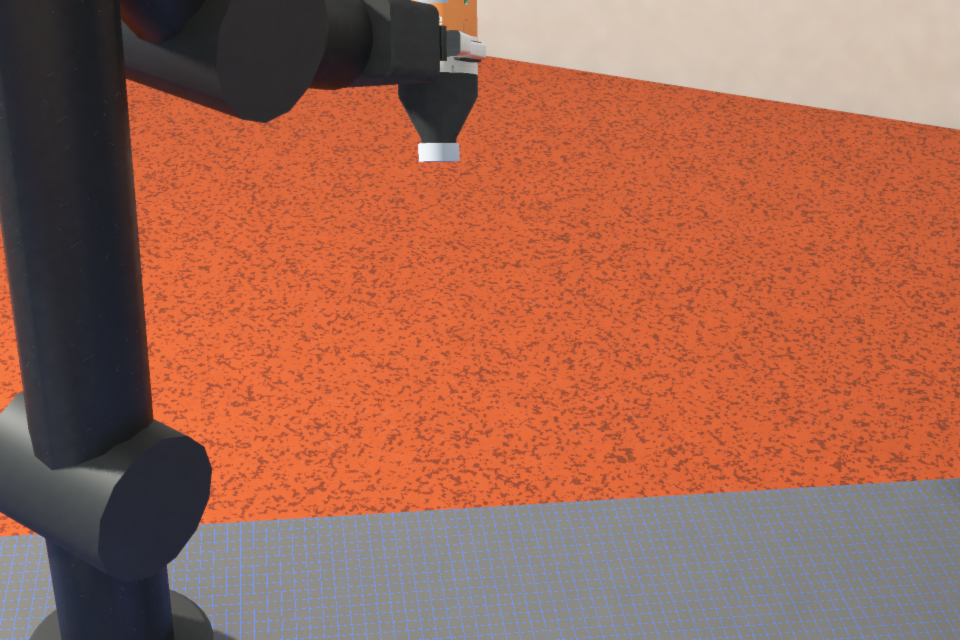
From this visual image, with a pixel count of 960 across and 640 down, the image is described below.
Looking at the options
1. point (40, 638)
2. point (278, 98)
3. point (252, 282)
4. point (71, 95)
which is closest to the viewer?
point (71, 95)

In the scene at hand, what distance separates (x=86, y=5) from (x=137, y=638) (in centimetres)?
42.3

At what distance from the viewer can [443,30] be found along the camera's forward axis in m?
0.986

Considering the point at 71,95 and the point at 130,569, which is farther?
the point at 130,569

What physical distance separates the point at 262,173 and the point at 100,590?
2.231 m

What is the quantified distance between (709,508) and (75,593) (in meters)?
0.516

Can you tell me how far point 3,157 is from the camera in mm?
761

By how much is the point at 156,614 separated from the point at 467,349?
1.606 m

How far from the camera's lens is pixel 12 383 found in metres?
2.396

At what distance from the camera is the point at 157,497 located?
877mm

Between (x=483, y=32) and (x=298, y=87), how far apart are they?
112.15 inches

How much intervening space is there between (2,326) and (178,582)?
1.589m

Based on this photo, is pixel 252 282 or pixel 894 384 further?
pixel 252 282

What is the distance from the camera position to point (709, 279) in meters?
2.768

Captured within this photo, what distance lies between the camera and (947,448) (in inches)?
92.09

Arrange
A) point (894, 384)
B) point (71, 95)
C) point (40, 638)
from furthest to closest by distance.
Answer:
point (894, 384) → point (40, 638) → point (71, 95)

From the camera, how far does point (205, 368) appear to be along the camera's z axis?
8.049ft

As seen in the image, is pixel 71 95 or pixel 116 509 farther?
pixel 116 509

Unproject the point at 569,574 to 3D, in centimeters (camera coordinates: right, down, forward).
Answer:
(6.8, 19.4, 110.7)

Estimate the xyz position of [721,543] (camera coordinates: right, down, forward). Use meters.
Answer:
(0.190, 0.176, 1.144)

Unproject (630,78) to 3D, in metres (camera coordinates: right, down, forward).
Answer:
(0.372, -0.597, 3.585)

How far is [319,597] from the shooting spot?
1.076 meters

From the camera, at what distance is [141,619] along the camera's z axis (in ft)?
3.058
